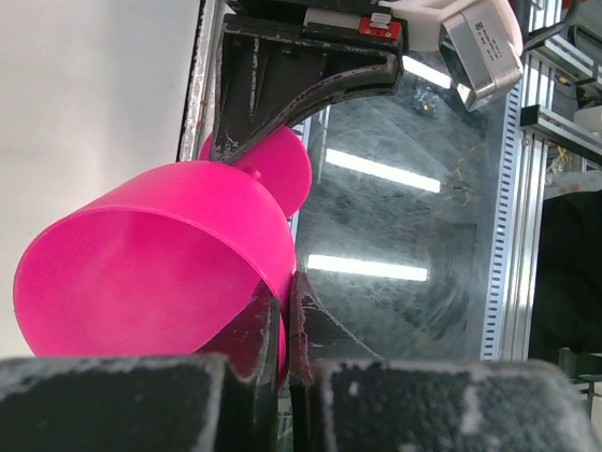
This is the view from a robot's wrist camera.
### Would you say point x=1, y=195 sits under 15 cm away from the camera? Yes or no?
no

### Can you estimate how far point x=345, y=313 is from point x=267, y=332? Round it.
39 cm

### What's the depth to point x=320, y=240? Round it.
45 cm

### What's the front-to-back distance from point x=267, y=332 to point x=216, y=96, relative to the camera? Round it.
16 cm

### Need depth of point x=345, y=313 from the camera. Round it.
47 cm

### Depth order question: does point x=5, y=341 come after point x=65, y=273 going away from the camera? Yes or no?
yes

